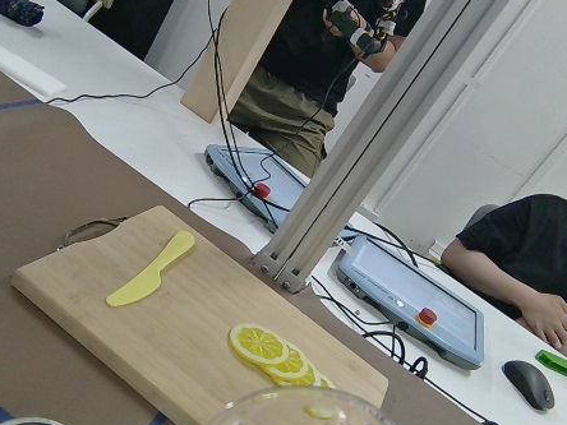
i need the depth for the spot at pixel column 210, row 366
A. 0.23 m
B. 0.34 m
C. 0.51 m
C. 0.51 m
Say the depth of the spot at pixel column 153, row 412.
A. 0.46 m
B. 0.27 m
A. 0.46 m
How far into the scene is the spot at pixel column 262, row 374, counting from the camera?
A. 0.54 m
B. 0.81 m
A. 0.54 m
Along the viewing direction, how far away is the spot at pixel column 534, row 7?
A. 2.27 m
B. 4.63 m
A. 2.27 m
